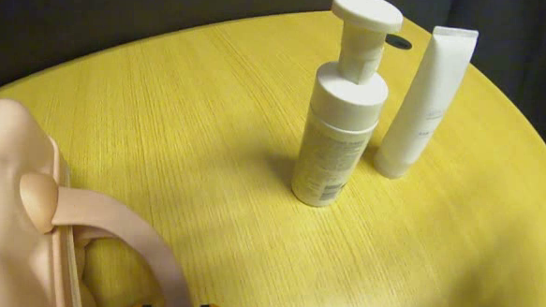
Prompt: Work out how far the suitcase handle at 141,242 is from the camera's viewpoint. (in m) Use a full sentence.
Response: Measured from the camera, the suitcase handle at 141,242 is 0.143 m away.

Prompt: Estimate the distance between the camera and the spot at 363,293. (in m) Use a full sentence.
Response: From the lens, the spot at 363,293 is about 0.227 m away.

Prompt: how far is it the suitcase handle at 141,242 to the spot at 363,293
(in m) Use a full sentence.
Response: The vector from the suitcase handle at 141,242 to the spot at 363,293 has a length of 0.191 m.

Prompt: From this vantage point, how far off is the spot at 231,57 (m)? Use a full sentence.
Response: In this image, the depth of the spot at 231,57 is roughly 0.406 m.

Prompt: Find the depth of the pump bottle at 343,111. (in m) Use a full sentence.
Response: In this image, the depth of the pump bottle at 343,111 is roughly 0.187 m.

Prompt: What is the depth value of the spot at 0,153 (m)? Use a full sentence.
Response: The camera sees the spot at 0,153 at a depth of 0.113 m.

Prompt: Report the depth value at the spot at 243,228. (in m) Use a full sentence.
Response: The spot at 243,228 appears at a camera distance of 0.254 m.

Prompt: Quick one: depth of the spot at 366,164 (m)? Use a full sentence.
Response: Looking through the camera, the spot at 366,164 is about 0.312 m away.

